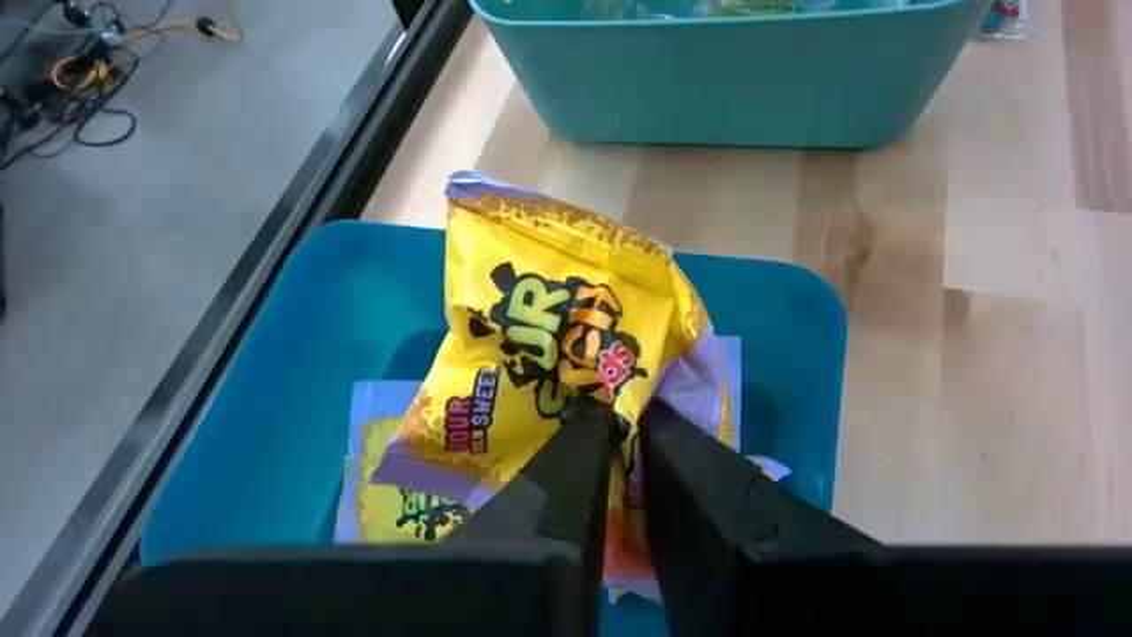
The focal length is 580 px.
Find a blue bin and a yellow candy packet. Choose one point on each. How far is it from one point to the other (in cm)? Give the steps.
Blue bin: pixel (803, 80), depth ≈ 21.5 cm
Yellow candy packet: pixel (575, 315), depth ≈ 10.2 cm
Difference across the image ≈ 12.6 cm
Depth difference = 21.5 - 10.2 = 11.3 cm
Straight-line distance = √(difference across the image² + depth difference²) = √(12.6² + 11.3²) = 16.9 cm
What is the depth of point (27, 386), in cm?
150.7
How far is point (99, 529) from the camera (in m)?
0.226
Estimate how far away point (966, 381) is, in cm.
19.9
